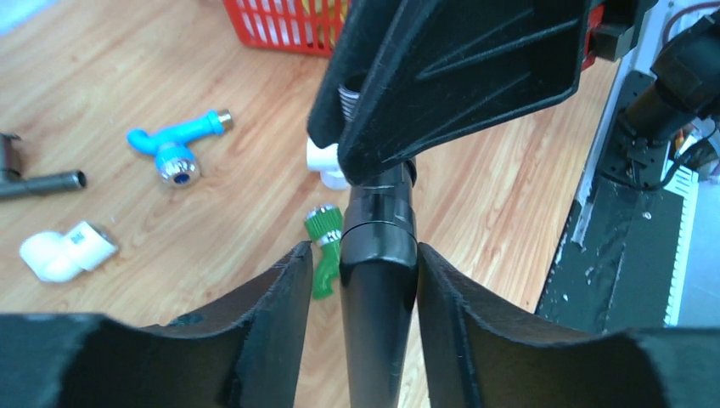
If the hand sits mid-frame, which side of it, left or right, has less room to spare because of the white elbow fitting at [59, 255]? left
In a 180-degree rotated copy of this photo, is the gripper to the right of the blue-handled faucet? no
If the robot's rightward approach in the camera view was meant to end in line with the white elbow fitting, which error did it make, overshot or stopped short? overshot
Which border of the image, right or left, is nearer to the blue-handled faucet? left
Would a line sliding down from the top of the photo reach the white elbow fitting before the blue-handled faucet? no
